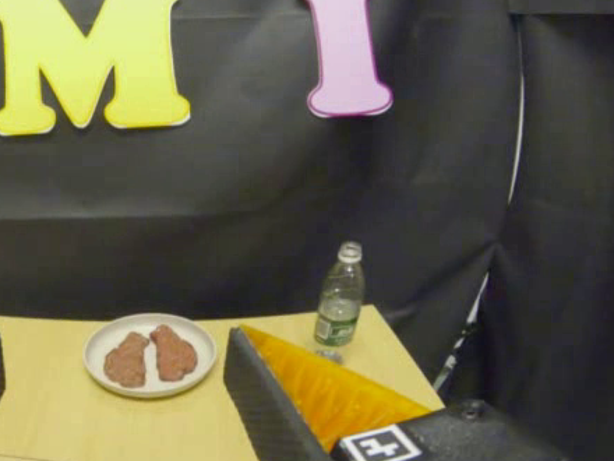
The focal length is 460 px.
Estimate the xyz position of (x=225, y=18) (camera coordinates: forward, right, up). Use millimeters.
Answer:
(722, -121, 428)

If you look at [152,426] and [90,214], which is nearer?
[152,426]

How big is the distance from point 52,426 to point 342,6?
36.31 inches

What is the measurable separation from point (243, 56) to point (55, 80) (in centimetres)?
34.9

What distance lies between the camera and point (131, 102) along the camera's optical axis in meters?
0.713

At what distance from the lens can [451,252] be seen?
104.0cm

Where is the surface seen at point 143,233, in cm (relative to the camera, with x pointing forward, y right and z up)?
(78.3, -29.8, -1.0)

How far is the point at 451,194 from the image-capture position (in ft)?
3.221

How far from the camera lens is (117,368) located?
2.015ft

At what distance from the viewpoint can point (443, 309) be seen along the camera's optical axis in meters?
1.105

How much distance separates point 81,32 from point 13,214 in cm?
40.9

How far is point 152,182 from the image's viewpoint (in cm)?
76.4

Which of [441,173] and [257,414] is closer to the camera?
[257,414]

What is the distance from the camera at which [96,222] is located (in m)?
0.744

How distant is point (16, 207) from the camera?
2.255ft

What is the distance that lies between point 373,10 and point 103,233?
0.716 metres

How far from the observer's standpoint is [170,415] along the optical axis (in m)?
0.557

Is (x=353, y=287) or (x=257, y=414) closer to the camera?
(x=257, y=414)

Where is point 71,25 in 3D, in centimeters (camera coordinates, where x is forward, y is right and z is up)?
(63.1, -38.9, 41.3)

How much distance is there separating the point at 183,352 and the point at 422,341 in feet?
2.272

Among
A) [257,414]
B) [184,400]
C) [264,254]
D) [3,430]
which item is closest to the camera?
[257,414]

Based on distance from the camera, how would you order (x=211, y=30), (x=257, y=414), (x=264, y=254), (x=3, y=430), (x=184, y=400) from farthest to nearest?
1. (x=264, y=254)
2. (x=211, y=30)
3. (x=184, y=400)
4. (x=3, y=430)
5. (x=257, y=414)

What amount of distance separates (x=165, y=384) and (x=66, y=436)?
6.61 inches
